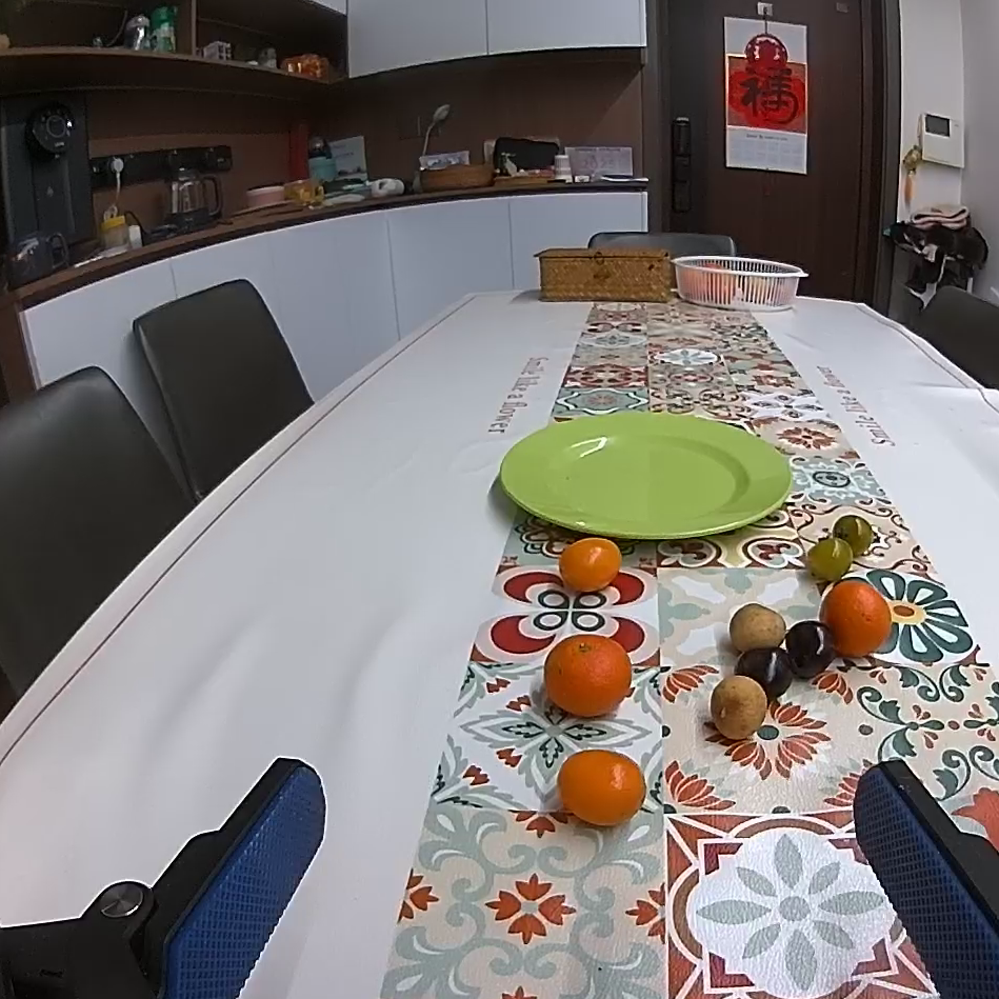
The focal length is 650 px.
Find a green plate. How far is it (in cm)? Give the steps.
Location: (628, 476)
Edges: (500, 475), (791, 475)
Apparent span = 791 − 500 = 291 px
True span ≈ 21.9 cm
Distance from the camera = focal length × true span ÷ apparent span = 650 × 21.9 ÷ 291 = 48.9 cm
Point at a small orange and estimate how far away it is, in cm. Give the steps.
Location: (599, 784)
Edges: (558, 787), (644, 787)
Apparent span = 644 − 558 = 86 px
True span ≈ 3.4 cm
Distance from the camera = focal length × true span ÷ apparent span = 650 × 3.4 ÷ 86 = 25.7 cm
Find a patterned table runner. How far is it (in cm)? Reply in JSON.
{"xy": [687, 998], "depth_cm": 18.8}
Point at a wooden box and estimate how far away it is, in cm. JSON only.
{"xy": [571, 276], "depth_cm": 116.1}
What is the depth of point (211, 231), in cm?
106.4
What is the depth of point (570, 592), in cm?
38.6
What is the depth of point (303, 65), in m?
1.534
